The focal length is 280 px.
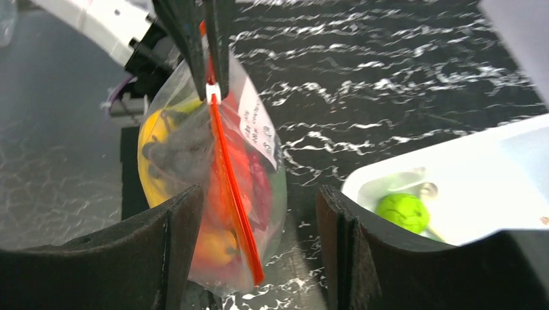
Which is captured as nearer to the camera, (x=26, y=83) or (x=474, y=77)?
(x=26, y=83)

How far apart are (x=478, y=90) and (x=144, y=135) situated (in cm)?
64.1

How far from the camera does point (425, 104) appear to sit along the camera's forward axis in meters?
0.55

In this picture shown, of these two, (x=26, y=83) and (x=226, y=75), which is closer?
(x=226, y=75)

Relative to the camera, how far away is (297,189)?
0.45 m

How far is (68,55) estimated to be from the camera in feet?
1.69

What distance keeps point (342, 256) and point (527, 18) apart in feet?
2.73

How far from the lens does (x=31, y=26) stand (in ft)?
1.75

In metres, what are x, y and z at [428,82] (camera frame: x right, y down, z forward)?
(0.317, -0.156, 0.573)

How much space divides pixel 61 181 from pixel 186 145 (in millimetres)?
310

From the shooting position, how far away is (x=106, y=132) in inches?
17.98

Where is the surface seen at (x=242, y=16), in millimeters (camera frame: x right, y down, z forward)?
(-70, -305, 600)

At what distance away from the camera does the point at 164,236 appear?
0.09 m

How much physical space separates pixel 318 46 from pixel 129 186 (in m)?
0.45

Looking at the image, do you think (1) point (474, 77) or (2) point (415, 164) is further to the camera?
(1) point (474, 77)

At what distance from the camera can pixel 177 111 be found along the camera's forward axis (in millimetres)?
250

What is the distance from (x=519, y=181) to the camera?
483 mm
